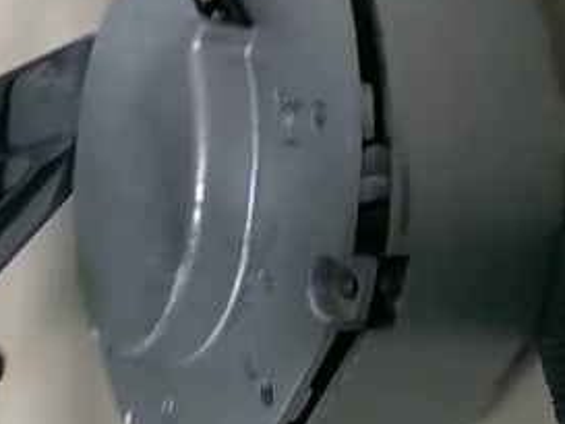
Q1. Determine whether the spot at pixel (104, 75) is positioned farther from the camera than the spot at pixel (212, 230).
A1. Yep.

Q2. What's the depth of the spot at pixel (479, 261) in this frame, in mm? Number only.
A2. 88

Q3. Is the spot at pixel (292, 158) less than 40 mm from the camera?
A3. Nope.

Q4. Give me the depth of the spot at pixel (408, 58). Measure in mm. Number only.
A4. 80

Q5. 34 mm: is the spot at pixel (301, 292) farther than that from the camera?
A5. Yep.

Q6. For the log: distance between the spot at pixel (104, 75) and the spot at pixel (292, 158), in mm? Number only.
A6. 54

Q7. Need depth of the spot at pixel (468, 176) from the camera. Measure in mm. Number only.
A7. 84

